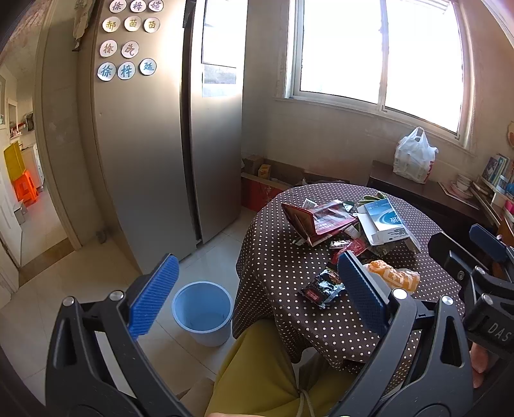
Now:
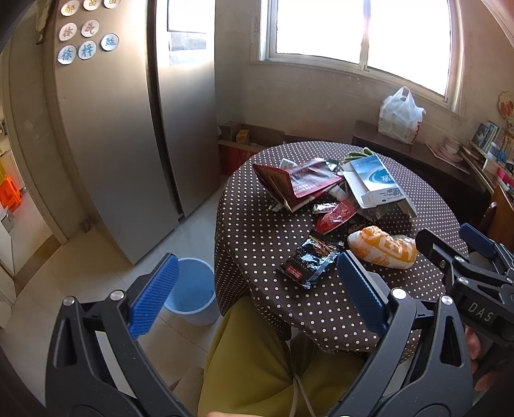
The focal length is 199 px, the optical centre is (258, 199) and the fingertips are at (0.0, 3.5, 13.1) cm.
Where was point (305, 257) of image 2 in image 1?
[321, 284]
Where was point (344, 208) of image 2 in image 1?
[356, 245]
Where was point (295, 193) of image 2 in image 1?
[316, 230]
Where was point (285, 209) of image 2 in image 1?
[307, 244]
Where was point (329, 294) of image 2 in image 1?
[340, 314]
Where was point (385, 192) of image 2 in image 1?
[392, 232]
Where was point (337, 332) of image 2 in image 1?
[345, 344]
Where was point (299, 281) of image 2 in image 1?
[316, 302]
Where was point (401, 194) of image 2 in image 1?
[406, 234]
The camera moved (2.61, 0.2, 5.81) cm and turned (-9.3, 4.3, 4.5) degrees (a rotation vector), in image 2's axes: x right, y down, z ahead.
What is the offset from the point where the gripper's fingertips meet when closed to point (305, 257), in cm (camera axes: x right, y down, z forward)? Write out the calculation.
Match in image 1: (321, 284)
Lens distortion: too large to triangulate
Estimated depth ≈ 25.5 cm
Right of the camera ≈ 6.3 cm
Down from the camera ≈ 7.8 cm
From the fingertips = (right, down, depth) - fingertips = (6.3, 7.8, 25.5) - (0.0, 3.5, 13.1) = (6.3, 4.3, 12.4) cm
Between the fingers? no
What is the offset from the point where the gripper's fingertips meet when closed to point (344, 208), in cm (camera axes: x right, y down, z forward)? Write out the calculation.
Match in image 1: (356, 245)
Lens distortion: too large to triangulate
Estimated depth ≈ 30.3 cm
Right of the camera ≈ 14.1 cm
Down from the camera ≈ 1.4 cm
From the fingertips = (right, down, depth) - fingertips = (14.1, 1.4, 30.3) - (0.0, 3.5, 13.1) = (14.1, -2.1, 17.2) cm
Between the fingers? no
